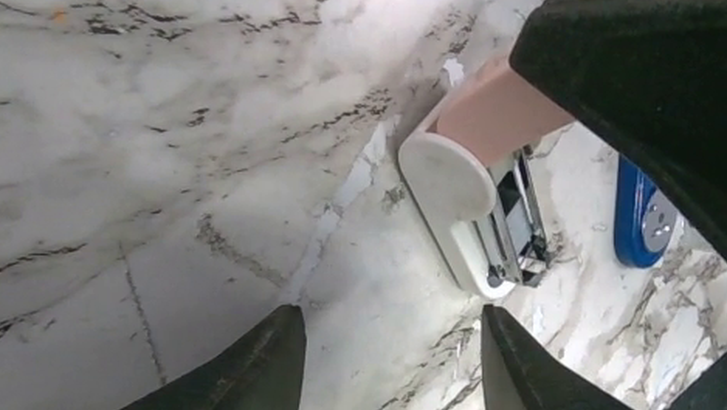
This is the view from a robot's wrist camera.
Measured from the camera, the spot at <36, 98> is 0.113 m away.
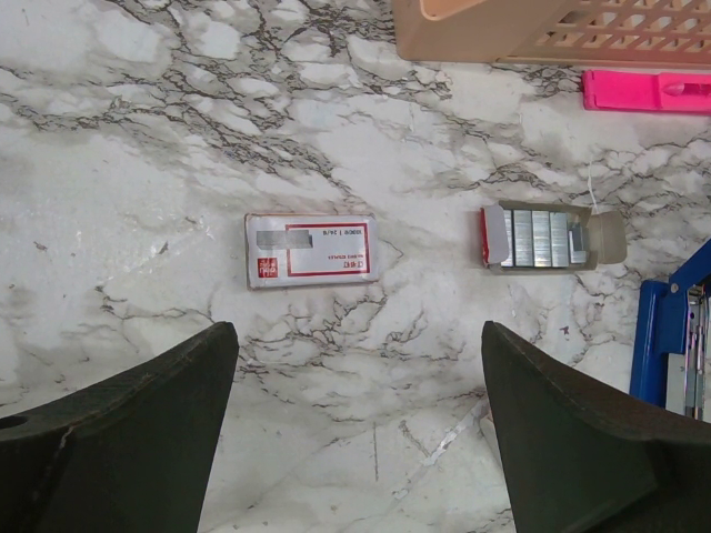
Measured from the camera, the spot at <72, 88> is 0.248 m away.
